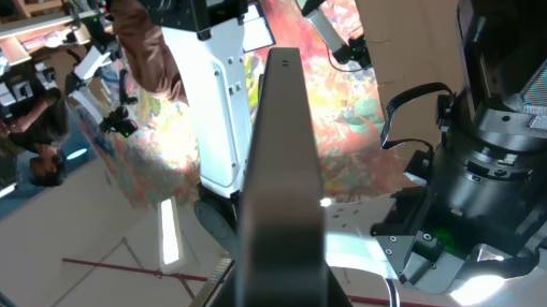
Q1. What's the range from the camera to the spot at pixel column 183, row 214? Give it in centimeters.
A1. 363.0

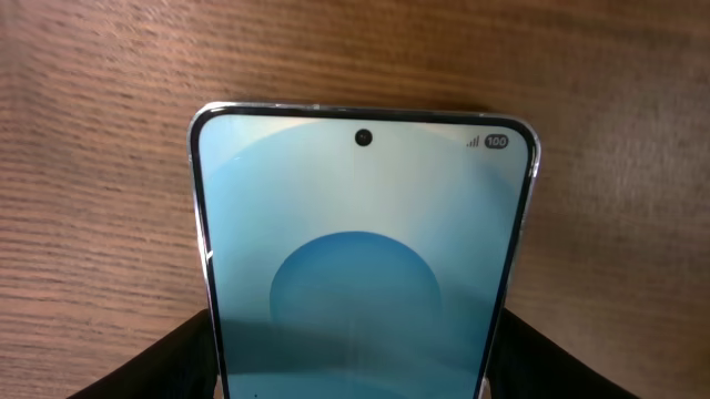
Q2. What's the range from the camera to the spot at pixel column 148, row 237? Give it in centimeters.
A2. 8.9

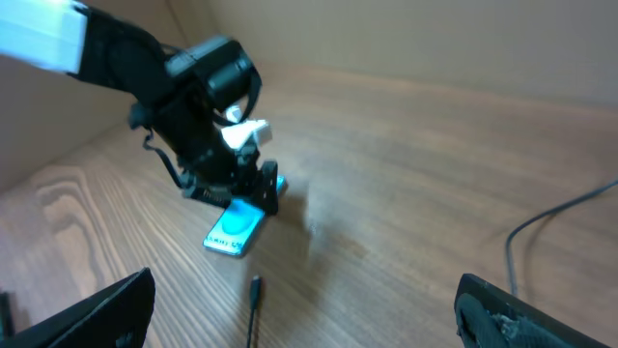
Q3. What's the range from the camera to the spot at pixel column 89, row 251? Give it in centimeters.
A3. 49.5

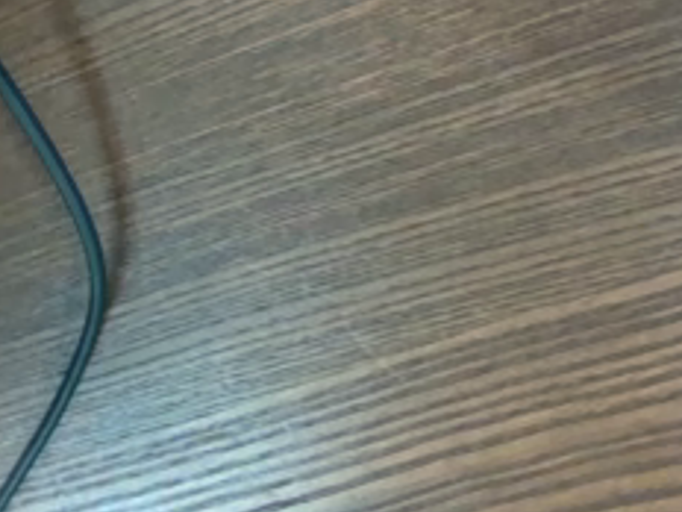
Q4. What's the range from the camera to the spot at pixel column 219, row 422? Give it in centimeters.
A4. 23.7

